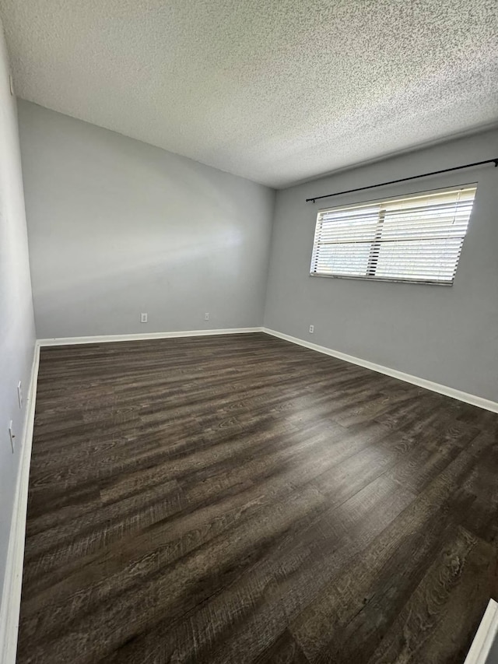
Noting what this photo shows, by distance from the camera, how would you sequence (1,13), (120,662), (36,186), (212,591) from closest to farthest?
(120,662) → (212,591) → (1,13) → (36,186)

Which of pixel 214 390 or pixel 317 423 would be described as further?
pixel 214 390

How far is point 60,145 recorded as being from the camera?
114 inches

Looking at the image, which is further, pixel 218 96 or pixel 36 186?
pixel 36 186

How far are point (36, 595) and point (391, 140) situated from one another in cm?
416

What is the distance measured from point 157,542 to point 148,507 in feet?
0.61

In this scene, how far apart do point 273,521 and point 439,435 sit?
1615mm

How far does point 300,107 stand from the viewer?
2.37m

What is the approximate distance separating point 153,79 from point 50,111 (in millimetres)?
1497

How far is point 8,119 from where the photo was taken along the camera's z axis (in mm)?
1830

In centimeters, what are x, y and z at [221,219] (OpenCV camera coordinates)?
(-45, -184, 424)

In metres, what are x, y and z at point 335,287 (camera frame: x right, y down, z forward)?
(1.31, -0.67, 3.91)

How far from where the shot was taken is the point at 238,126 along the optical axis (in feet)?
9.05

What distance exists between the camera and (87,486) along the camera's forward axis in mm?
1299

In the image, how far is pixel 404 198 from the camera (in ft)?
10.2

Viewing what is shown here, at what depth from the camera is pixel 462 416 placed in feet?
7.80

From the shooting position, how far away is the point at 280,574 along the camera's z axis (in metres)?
0.99

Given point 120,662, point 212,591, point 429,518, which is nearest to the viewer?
point 120,662

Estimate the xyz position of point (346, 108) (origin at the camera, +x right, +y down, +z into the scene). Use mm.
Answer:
(881, -2014, 2326)

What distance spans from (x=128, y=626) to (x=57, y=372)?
2.32 meters

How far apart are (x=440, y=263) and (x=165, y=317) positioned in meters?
3.68

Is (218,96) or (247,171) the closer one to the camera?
(218,96)

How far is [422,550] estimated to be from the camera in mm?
1138
